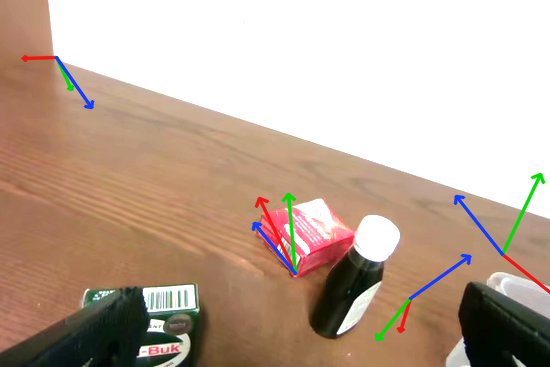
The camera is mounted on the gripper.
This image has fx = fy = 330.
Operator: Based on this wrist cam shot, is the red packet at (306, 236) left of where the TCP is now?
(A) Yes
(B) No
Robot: B
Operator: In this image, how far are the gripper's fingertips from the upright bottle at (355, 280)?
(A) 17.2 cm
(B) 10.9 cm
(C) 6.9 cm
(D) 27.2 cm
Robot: A
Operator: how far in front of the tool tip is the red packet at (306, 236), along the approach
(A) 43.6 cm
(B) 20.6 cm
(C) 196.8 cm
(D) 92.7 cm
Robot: B
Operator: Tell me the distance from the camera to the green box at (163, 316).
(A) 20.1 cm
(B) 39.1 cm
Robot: A
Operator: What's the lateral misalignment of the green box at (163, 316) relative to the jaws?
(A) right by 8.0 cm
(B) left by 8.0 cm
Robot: B
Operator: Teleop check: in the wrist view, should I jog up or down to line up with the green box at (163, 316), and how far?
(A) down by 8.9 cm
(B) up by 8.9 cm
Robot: A
